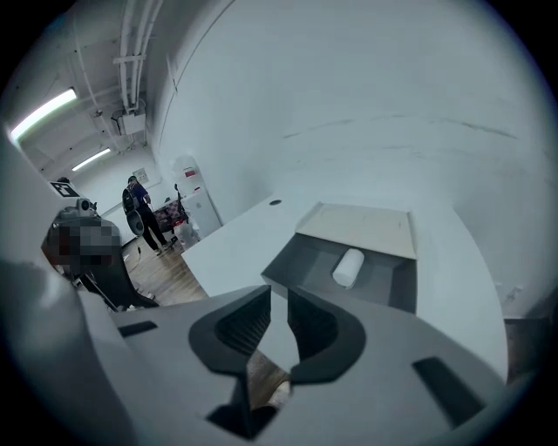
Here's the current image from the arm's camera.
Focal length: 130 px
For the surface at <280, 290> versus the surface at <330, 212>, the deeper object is the surface at <330, 212>.
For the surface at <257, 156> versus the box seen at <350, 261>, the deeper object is the surface at <257, 156>.
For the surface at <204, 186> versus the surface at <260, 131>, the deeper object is the surface at <204, 186>.
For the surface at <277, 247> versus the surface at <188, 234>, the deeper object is the surface at <188, 234>.
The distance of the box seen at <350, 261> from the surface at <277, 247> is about 19.8 centimetres.
